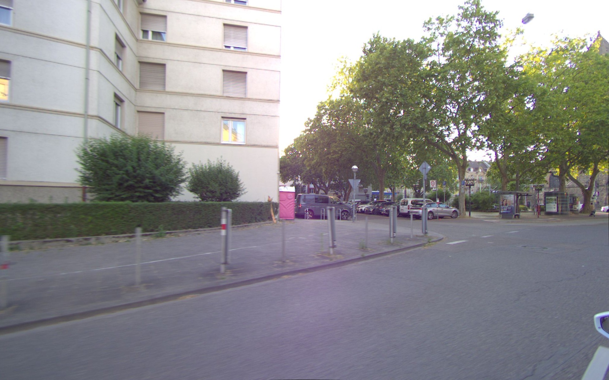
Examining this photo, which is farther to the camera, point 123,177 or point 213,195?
point 213,195

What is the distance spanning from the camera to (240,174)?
67.9 feet

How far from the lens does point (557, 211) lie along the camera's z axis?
36868 millimetres

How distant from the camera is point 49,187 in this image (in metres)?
13.3

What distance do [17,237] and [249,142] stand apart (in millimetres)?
14061

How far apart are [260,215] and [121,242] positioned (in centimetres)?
798

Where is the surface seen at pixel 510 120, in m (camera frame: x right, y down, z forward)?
(17.64, -6.02, 27.09)

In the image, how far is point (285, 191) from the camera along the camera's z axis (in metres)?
21.9

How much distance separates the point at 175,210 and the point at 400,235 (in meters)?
8.11

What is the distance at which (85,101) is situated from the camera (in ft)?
45.9

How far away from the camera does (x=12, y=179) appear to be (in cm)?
1257

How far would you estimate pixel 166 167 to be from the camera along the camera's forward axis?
12.4 m

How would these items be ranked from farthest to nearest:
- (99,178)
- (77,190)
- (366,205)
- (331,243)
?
(366,205) > (77,190) > (99,178) > (331,243)

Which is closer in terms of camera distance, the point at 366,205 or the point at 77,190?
the point at 77,190

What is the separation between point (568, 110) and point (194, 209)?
114 ft

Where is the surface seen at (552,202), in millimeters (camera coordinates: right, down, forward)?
(29119, 1113, 36978)

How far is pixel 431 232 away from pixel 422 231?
1.06ft

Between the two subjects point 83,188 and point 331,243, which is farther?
point 83,188

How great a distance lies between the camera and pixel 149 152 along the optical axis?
11778 millimetres

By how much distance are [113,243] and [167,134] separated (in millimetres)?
12776

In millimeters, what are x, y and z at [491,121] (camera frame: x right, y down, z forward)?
(15031, -5560, 25404)

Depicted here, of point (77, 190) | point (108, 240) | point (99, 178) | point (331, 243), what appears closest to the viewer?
point (331, 243)

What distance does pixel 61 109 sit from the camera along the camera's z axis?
13477mm
